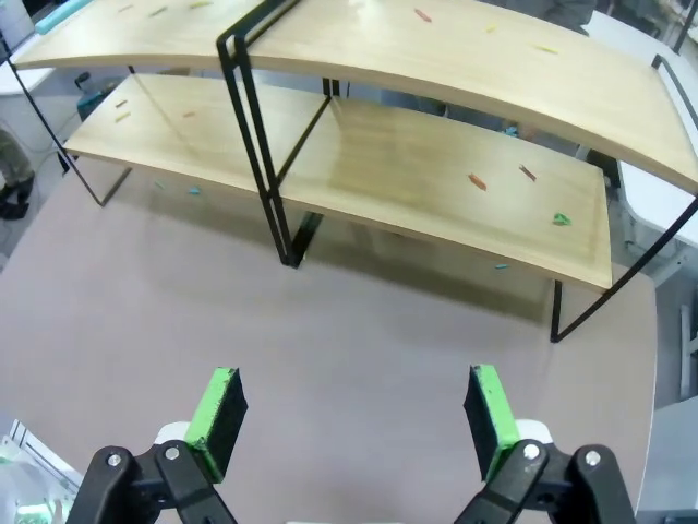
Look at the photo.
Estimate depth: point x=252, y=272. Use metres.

~0.573 meters

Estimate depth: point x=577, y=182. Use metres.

~0.447 meters

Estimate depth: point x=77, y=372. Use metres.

~0.495 meters

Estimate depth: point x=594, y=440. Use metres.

~0.438 meters

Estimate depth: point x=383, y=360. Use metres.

~0.508 meters

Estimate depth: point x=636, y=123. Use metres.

~0.246 meters

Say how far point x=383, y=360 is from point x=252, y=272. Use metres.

~0.230 meters

